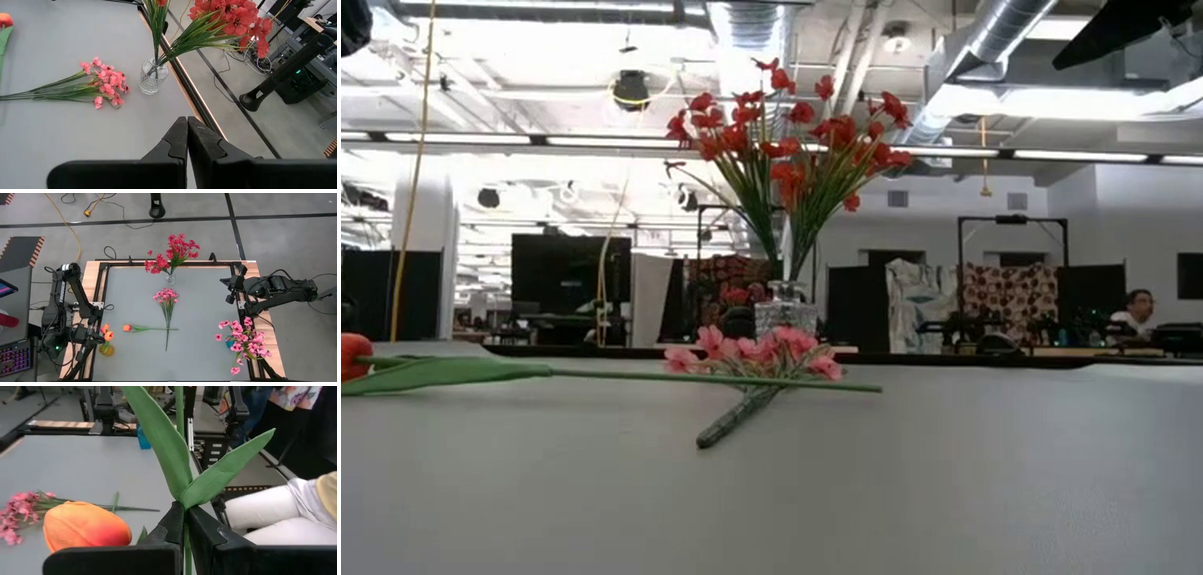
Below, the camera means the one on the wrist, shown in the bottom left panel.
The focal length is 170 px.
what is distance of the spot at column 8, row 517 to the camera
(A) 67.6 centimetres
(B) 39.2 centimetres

B

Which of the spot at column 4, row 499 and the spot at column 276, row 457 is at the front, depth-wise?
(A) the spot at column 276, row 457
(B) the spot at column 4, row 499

B

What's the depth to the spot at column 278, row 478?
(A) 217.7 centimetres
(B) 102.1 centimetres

A

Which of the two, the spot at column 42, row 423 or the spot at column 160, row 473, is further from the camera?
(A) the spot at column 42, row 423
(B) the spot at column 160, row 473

A

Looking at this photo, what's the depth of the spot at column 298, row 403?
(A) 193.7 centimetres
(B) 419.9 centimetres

A

